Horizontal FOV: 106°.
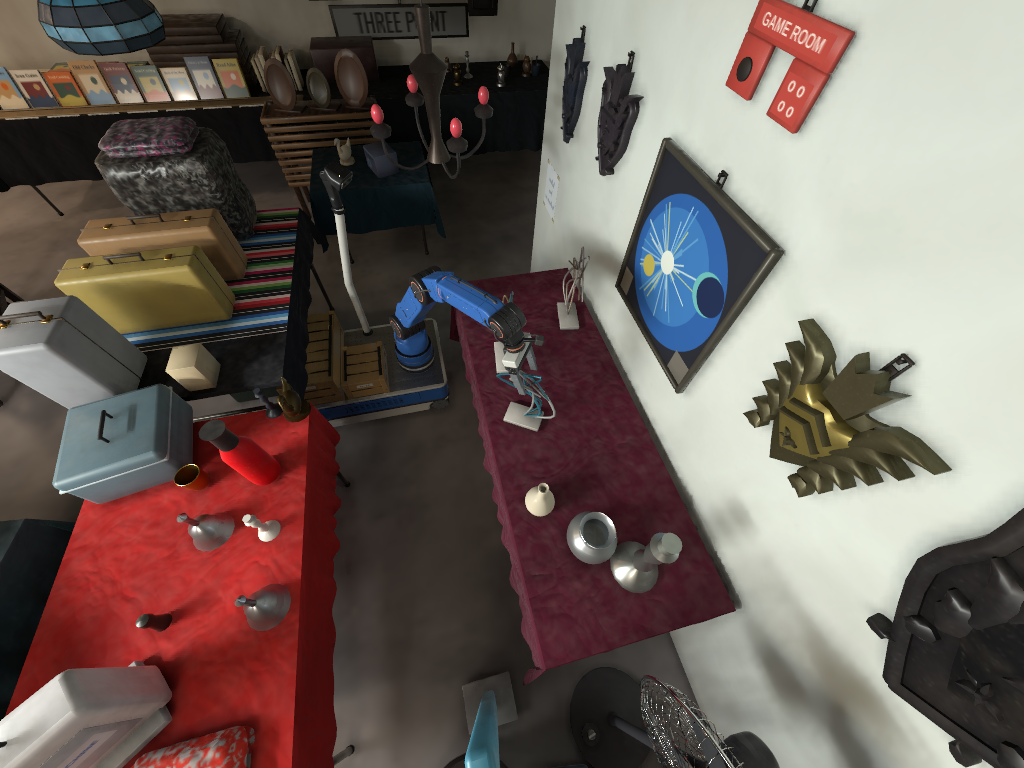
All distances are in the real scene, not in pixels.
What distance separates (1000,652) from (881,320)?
1.791 feet

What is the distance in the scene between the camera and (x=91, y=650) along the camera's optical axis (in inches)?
44.66

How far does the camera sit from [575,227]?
6.608 feet

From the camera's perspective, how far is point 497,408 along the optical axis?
63.03 inches

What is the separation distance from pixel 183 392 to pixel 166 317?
394 millimetres

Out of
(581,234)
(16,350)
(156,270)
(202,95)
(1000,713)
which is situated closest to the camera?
(1000,713)

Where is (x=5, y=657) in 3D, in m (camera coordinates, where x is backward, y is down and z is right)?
(-1.183, 0.829, -1.536)

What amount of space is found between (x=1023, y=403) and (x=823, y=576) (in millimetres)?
573

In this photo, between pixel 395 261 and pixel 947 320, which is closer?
pixel 947 320

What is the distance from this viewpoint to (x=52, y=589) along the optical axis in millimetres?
1217

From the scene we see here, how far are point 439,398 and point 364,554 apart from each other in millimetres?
896

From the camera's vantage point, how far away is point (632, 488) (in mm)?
1430

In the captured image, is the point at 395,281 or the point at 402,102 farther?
the point at 402,102

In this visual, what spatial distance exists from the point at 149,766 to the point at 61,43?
7.930ft

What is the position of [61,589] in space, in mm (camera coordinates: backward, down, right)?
(-1218, 641, -1406)

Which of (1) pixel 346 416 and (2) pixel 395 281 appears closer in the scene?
(1) pixel 346 416

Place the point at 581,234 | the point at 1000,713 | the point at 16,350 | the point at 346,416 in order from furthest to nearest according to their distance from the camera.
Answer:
the point at 346,416
the point at 581,234
the point at 16,350
the point at 1000,713

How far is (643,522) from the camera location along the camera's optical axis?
1.36m

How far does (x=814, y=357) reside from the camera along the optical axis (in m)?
0.81

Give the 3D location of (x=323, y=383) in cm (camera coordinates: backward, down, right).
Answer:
(-196.7, -0.3, -95.0)

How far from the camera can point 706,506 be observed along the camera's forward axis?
1339 mm

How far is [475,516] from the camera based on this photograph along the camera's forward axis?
205.8 cm

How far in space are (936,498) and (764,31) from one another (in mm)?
969
